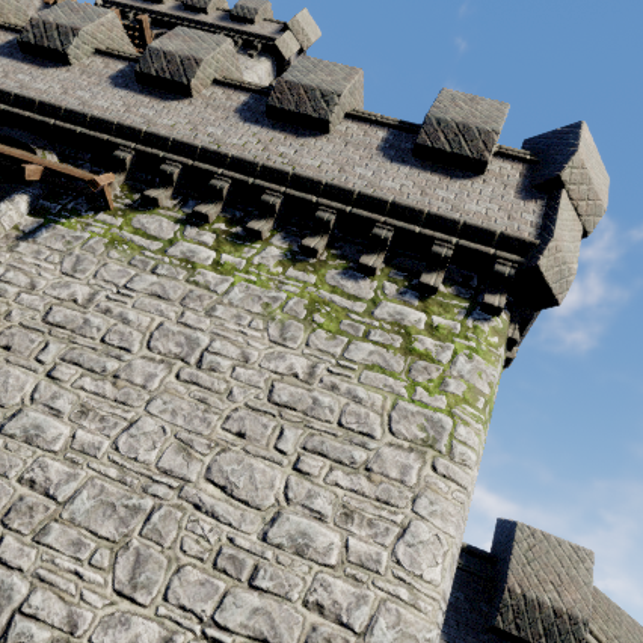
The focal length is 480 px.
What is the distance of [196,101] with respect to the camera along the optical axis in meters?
10.3

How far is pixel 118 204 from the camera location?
342 inches

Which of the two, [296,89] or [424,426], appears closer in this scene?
[424,426]

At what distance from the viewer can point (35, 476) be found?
17.5ft

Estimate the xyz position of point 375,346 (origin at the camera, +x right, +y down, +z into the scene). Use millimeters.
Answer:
(757, 382, 6906)

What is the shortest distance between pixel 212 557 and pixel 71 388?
2.93 meters

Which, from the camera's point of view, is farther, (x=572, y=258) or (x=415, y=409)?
(x=572, y=258)

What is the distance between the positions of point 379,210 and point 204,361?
3926 millimetres

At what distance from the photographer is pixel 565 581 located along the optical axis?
25.2ft

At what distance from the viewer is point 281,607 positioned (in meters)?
4.58

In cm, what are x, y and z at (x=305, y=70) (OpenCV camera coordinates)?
(-33, -496, 1024)

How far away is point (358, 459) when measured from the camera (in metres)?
5.71

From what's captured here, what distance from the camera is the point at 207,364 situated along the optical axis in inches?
257

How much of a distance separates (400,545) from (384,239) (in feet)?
15.6

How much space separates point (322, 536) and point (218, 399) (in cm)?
219

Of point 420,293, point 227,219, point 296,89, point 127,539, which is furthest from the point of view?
point 296,89

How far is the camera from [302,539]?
5037mm

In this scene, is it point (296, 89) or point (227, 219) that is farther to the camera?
point (296, 89)

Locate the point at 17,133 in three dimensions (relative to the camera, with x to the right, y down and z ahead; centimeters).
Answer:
(-600, -365, 984)

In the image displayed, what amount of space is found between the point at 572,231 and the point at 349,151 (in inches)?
164

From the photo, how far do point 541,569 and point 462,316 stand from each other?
14.8 feet

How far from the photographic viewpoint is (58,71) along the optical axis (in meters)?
10.8

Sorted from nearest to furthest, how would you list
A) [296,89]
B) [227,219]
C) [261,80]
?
[227,219], [296,89], [261,80]
